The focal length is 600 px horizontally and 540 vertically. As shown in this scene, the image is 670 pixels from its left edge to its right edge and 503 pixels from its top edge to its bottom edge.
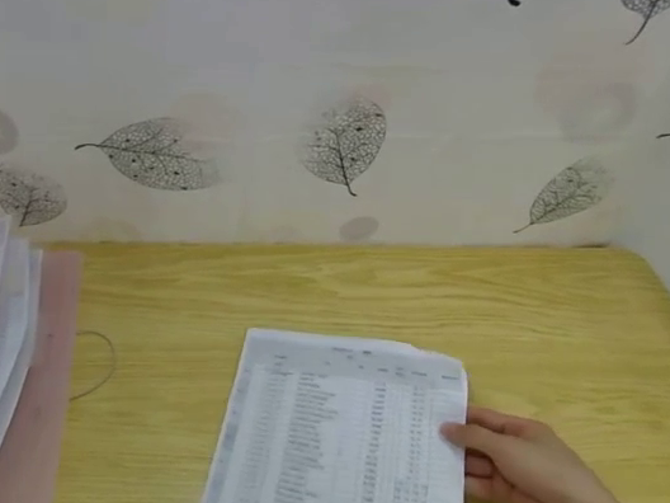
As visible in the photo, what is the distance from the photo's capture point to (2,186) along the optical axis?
0.564 m

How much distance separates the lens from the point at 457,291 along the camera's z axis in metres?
0.709

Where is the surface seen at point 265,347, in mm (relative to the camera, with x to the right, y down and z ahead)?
(-69, 106, 596)

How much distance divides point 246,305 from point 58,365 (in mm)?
212

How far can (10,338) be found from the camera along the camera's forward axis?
483 mm

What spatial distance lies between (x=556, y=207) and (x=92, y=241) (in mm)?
521

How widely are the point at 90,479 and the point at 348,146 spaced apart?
42.0 centimetres

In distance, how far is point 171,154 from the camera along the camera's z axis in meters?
0.575

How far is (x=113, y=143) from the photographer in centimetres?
55.3

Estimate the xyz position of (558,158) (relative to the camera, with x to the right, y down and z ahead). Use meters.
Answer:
(0.217, -0.103, 0.681)

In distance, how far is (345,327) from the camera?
25.40 inches

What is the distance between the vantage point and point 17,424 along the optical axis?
0.471 m

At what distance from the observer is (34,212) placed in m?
0.605

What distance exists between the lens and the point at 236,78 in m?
0.521

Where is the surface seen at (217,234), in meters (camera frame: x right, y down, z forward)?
(-0.135, -0.022, 0.687)

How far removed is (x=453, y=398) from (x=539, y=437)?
7.6cm

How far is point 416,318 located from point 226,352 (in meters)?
0.208

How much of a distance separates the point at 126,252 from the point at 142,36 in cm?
27.8
